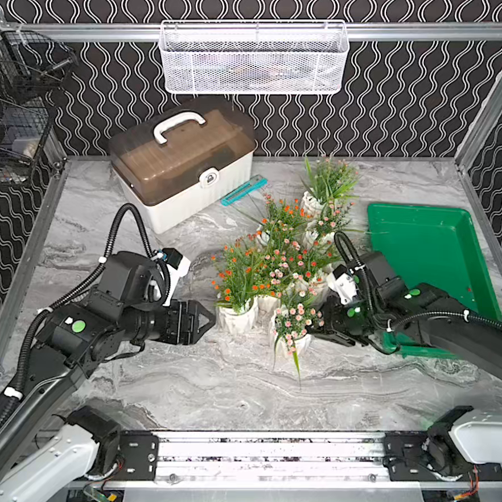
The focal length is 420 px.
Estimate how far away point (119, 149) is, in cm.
97.0
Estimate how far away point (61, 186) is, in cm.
118.0
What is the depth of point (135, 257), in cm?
60.5
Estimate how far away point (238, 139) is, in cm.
110.4
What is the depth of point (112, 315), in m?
0.562
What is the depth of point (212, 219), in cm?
109.1
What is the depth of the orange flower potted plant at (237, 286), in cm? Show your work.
Endpoints: (237, 240), (237, 333)
True span ≈ 19.1 cm
Span in the image = 333 − 240 = 93 px
Depth = focal length × true span ÷ span in the image = 420 × 19.1 ÷ 93 = 86.3 cm
